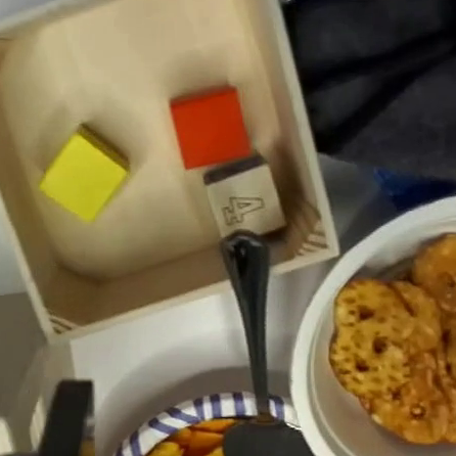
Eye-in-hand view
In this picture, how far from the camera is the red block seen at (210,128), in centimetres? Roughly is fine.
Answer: I'd estimate 33cm.
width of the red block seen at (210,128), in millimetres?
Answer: Around 30mm, I'd say.
